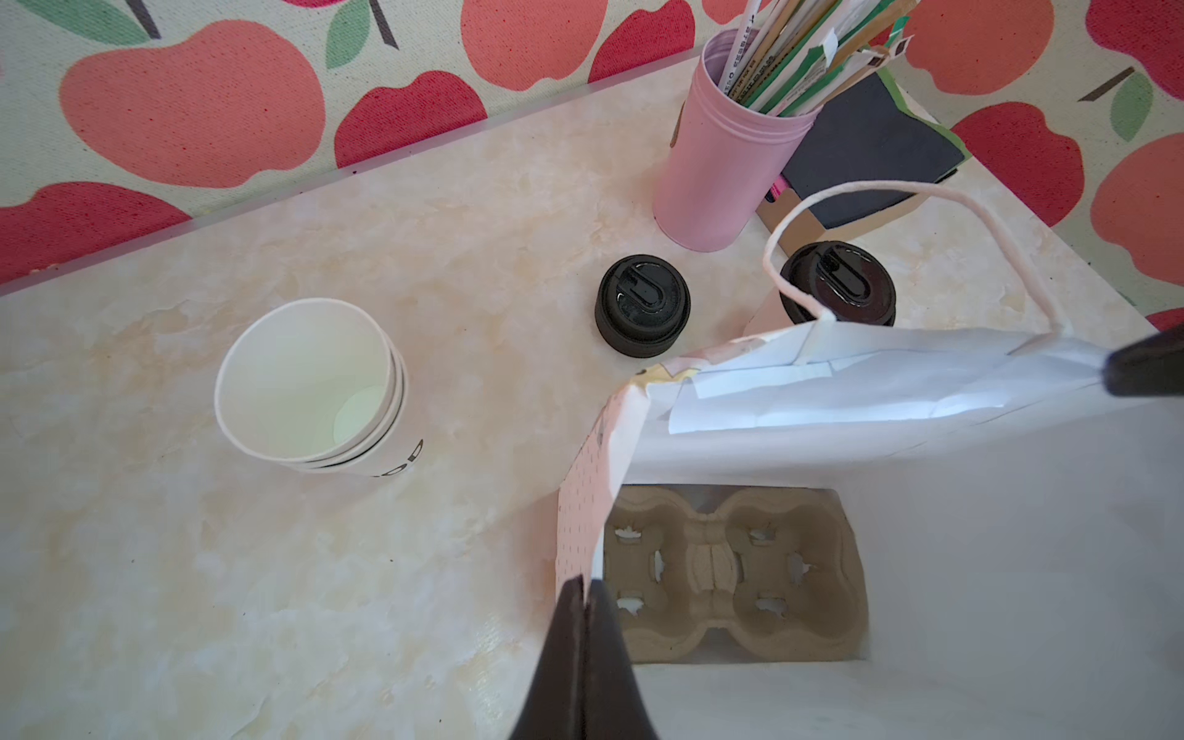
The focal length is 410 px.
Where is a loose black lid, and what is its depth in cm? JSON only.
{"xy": [643, 304], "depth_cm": 38.2}
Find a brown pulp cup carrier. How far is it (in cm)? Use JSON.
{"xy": [723, 571], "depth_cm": 29.3}
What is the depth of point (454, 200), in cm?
45.4
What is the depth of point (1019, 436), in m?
0.202
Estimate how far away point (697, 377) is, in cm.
12.3
